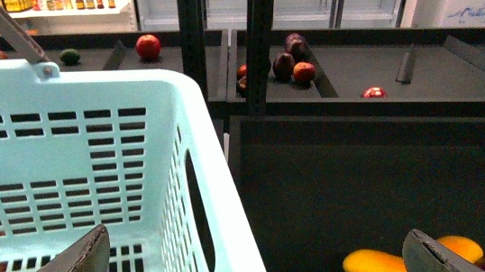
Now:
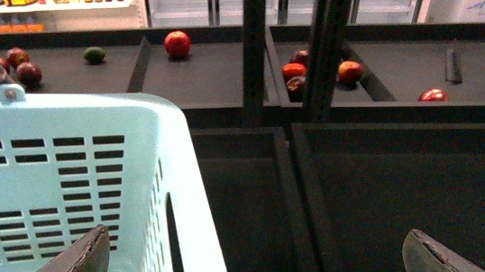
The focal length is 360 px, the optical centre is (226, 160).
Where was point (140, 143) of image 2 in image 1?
[159, 115]
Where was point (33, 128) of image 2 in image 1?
[67, 101]
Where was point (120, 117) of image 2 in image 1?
[142, 92]
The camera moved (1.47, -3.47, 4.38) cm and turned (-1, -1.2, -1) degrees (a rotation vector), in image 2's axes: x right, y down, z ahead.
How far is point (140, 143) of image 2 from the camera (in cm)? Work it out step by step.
Match in image 1: (159, 115)
Lens distortion: small
With the camera's turn undone = (159, 115) rotated by (1, 1.2, 1) degrees = (167, 108)
Disparity in y = 108 - 143 = -35 px
Pixels from centre = 108 - 160 = -52 px
Depth = (focal length * move down - pixels from centre * move ahead) / disparity = (360 * (-3.47) - (-52) * 4.38) / (-35) = (-1249.2 - (-227.76)) / (-35) = -1021.44 / (-35) = 29.2 cm
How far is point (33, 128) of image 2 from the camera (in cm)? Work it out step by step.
Match in image 1: (67, 101)
Lens distortion: small
With the camera's turn undone = (67, 101) rotated by (1, 1.2, 1) degrees = (77, 92)
Disparity in x = 77 - 33 = 44 px
Pixels from centre = 77 - 226 = -149 px
Depth = (focal length * move right - pixels from centre * move ahead) / disparity = (360 * 1.47 - (-149) * 4.38) / 44 = (529.2 - (-652.62)) / 44 = 1181.82 / 44 = 26.9 cm
